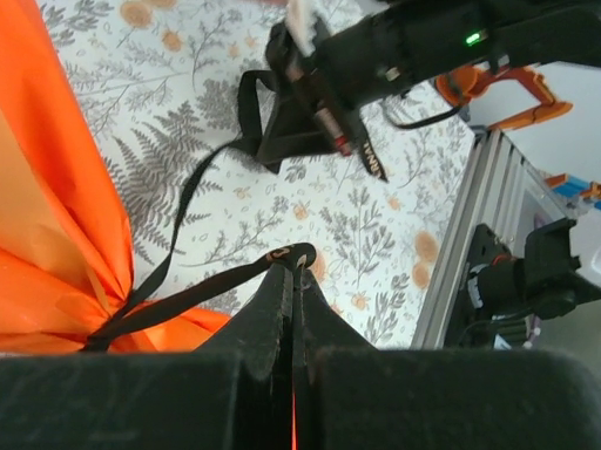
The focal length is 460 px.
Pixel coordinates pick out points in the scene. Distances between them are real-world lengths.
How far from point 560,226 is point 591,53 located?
10.76 inches

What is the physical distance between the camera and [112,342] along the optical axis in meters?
0.281

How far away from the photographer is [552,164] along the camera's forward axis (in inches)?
30.27

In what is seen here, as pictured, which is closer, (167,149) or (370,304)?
(167,149)

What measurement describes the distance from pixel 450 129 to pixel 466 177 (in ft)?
0.245

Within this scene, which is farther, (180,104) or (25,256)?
(180,104)

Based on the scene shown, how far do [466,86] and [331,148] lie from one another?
1.492 ft

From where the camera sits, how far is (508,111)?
2.407ft

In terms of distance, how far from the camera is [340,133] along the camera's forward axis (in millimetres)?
341

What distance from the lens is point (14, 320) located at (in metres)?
0.247

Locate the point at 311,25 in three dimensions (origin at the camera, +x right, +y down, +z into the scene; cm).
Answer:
(0.8, -13.8, 31.5)

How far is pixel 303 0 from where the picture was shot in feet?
0.962

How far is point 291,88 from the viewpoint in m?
0.331

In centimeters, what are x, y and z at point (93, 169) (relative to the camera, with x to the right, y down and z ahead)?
(-12.8, -3.4, 27.8)

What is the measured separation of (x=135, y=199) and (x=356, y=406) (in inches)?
14.22

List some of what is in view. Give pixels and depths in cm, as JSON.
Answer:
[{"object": "black ribbon", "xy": [188, 186], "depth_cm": 39.5}, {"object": "orange paper", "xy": [0, 169], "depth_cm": 22.1}]

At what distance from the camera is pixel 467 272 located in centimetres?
57.7
